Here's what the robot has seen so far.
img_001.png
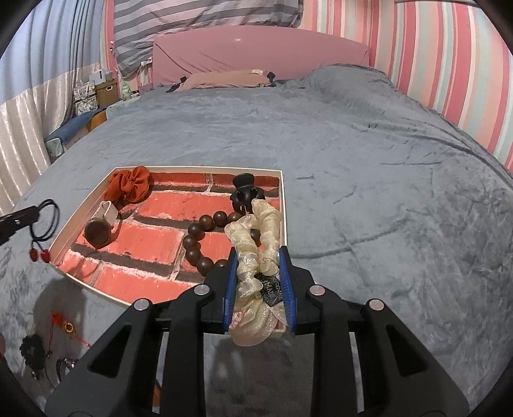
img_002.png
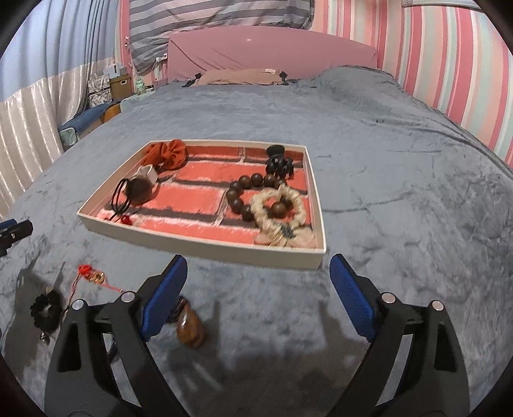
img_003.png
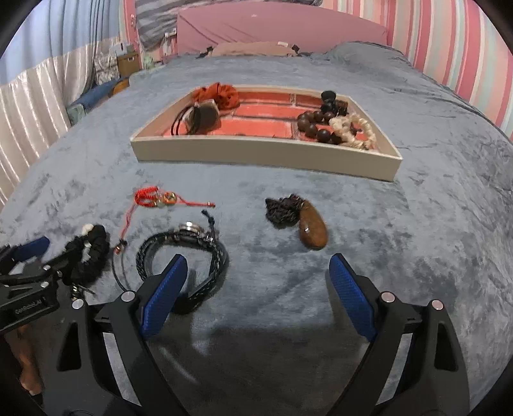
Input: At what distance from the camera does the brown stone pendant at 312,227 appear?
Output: 14.5 centimeters.
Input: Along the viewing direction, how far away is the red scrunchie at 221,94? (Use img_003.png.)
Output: 30.8 centimeters.
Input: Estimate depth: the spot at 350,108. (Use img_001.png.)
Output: 72.6 centimeters.
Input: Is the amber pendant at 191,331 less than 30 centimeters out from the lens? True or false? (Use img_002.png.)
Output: True.
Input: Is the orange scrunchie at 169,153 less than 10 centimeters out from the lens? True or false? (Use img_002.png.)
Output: False.
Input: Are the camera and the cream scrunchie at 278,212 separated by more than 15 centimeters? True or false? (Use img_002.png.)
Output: True.
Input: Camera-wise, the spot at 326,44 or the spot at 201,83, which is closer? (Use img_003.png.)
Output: The spot at 201,83.
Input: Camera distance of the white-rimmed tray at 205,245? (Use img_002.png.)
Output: 18.3 centimeters.
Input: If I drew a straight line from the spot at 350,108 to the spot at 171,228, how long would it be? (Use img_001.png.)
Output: 83.9 centimeters.
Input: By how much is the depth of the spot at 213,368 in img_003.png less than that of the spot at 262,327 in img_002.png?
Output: 6.6 centimeters.
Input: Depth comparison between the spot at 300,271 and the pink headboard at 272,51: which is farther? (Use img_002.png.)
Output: The pink headboard at 272,51.
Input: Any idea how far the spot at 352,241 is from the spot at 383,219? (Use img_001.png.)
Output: 8.4 centimeters.
